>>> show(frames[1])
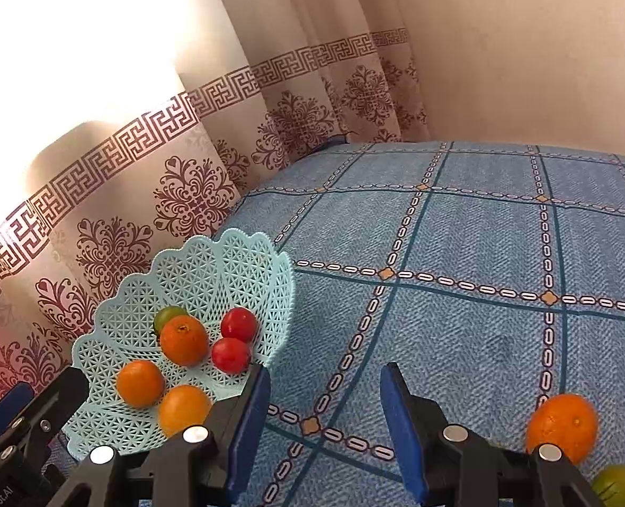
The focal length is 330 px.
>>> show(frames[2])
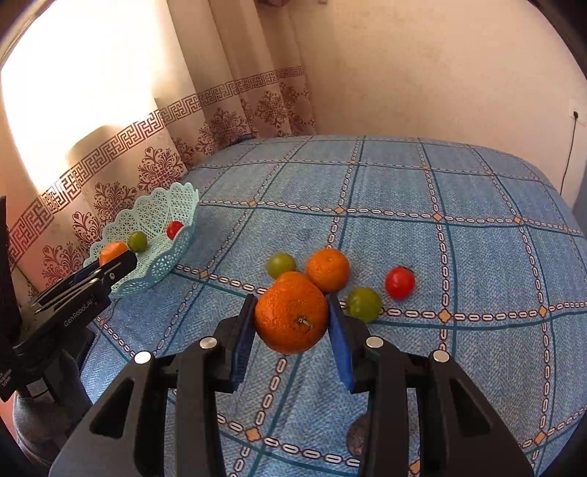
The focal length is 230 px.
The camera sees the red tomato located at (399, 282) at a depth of 17.0 centimetres.
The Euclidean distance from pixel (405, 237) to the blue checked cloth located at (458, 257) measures 6.5 centimetres.
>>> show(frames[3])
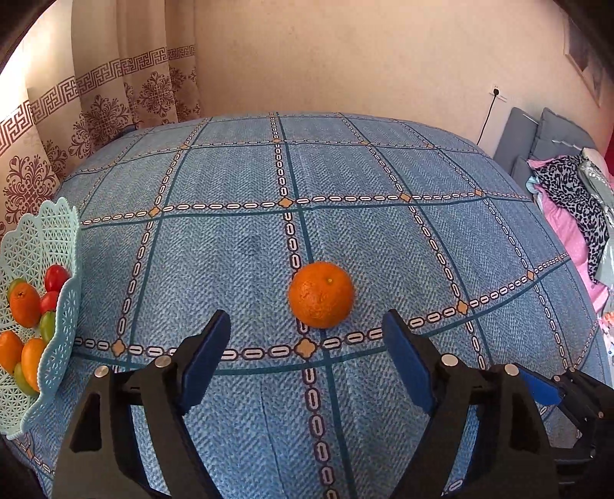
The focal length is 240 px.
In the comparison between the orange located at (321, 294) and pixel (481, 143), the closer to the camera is the orange located at (321, 294).
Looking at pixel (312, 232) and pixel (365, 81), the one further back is pixel (365, 81).
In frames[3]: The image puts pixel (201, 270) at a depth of 15.9 centimetres.
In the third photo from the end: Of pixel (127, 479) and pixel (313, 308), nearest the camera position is pixel (127, 479).
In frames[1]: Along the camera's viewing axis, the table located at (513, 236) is 23.8 centimetres out.
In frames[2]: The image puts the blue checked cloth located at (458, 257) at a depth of 19.0 centimetres.
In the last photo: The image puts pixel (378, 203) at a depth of 22.4 centimetres.
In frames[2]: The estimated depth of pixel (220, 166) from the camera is 46.7 centimetres.
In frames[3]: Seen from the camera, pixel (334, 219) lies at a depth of 20.4 centimetres.
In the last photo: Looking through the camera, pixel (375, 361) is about 13.0 centimetres away.
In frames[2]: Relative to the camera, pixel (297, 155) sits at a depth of 41.7 centimetres.
